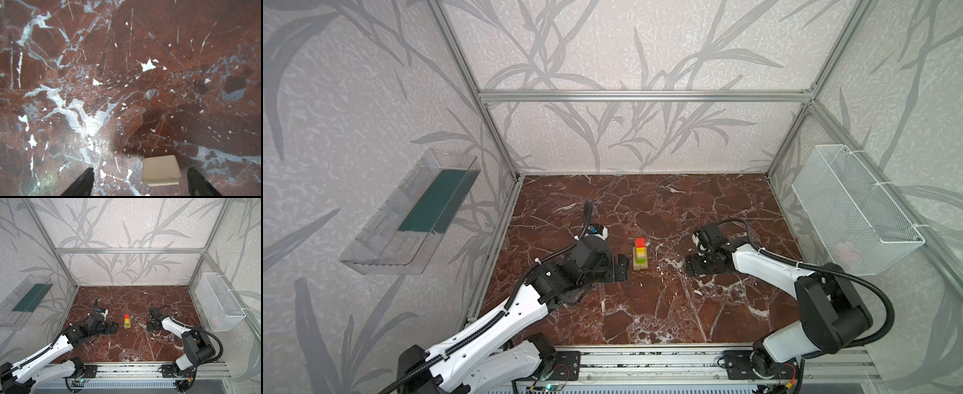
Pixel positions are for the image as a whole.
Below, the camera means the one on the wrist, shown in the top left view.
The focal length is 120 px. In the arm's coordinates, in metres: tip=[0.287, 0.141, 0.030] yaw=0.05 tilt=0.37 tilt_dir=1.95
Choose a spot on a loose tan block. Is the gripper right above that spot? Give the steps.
Loose tan block: pixel (161, 170)
Going straight down, the gripper lands at: (140, 157)
Error right in the image: about 0.019 m
Error up in the image: about 0.002 m
Image right, in the arm's axes = (cos(yaw), sin(yaw)) = (cos(0.05), sin(0.05)) = (0.999, 0.050)
Image up, in the arm's axes = (-sin(yaw), cos(yaw)) = (-0.050, 0.999)
Move = error right * image right + error up * image up = 0.019 * (0.999, 0.050) + 0.002 * (-0.050, 0.999) = (0.019, 0.003) m
New position = tip + move = (0.287, 0.141) + (0.019, 0.003) = (0.306, 0.144) m
Length of the move = sqrt(0.019^2 + 0.003^2) = 0.019 m
Lined up (within 0.02 m)? 0.019 < 0.02, so yes
